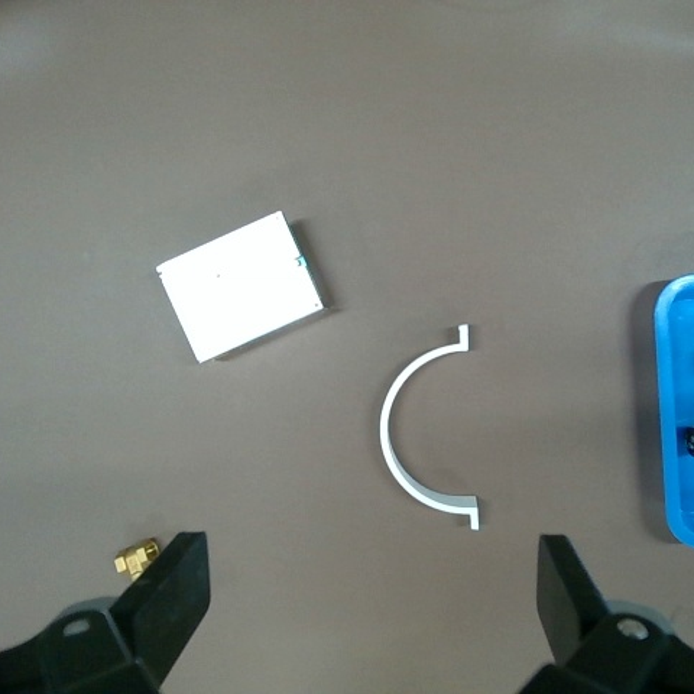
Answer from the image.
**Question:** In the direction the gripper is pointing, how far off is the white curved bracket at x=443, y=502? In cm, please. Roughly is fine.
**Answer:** 38 cm or so.

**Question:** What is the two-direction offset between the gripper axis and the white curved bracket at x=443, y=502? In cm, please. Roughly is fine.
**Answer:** The alignment correction needed for the white curved bracket at x=443, y=502 in the gripper's own frame is 4 cm to the right and 12 cm down.

